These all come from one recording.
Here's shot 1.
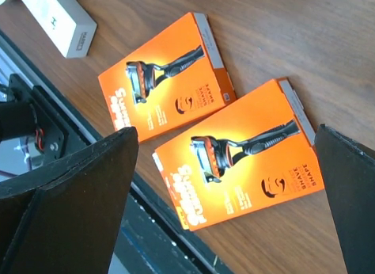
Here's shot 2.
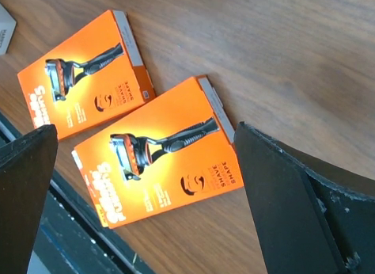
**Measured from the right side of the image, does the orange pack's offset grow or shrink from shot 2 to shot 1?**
Shrink.

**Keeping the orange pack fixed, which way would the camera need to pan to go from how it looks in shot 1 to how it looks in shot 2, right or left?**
Right.

